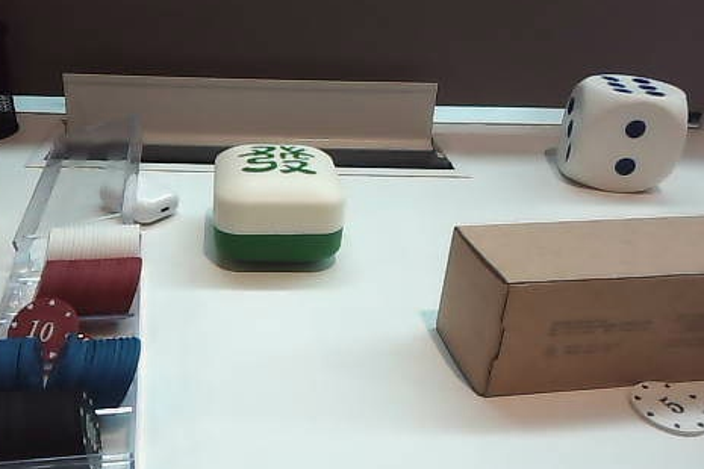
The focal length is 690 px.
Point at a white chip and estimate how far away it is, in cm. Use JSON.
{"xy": [672, 407], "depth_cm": 34.8}
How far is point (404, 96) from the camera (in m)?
0.690
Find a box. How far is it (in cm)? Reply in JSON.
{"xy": [551, 306], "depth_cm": 33.3}
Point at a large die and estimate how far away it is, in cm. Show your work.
Pixel: (626, 123)
Endpoints: (611, 191), (634, 77)
Span in pixels = sqrt((634 - 611)^2 + (191 - 77)^2) = 116 px
True span: about 10.0 cm
Distance = focal length * true span / span in pixels = 690 * 10.0 / 116 = 59.5 cm
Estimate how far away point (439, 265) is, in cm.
47.4
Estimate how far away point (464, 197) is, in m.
0.579
